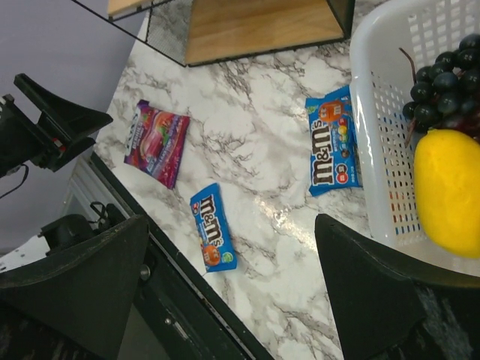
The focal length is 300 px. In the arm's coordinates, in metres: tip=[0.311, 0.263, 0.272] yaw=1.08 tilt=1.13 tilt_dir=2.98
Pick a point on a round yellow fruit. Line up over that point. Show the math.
Round yellow fruit: at (447, 154)
Going straight down, the gripper lands at: (355, 222)
Gap right in the picture ≈ 0.099 m
Gap up in the picture ≈ 0.057 m
Picture right, in the arm's axes = (cos(yaw), sin(yaw)) = (cos(1.08), sin(1.08)) = (0.471, 0.882)
Picture up, in the arm's axes = (-sin(yaw), cos(yaw)) = (-0.882, 0.471)
Move = gap right * picture right + gap up * picture up = 0.099 * (0.471, 0.882) + 0.057 * (-0.882, 0.471) = (-0.004, 0.114) m
New position = tip + move = (0.311, 0.263) + (-0.004, 0.114) = (0.307, 0.377) m
Distance to move = sqrt((-0.004)^2 + 0.114^2) = 0.114 m
Lined up before the move (within 0.02 m)? 0.114 >= 0.02, so no
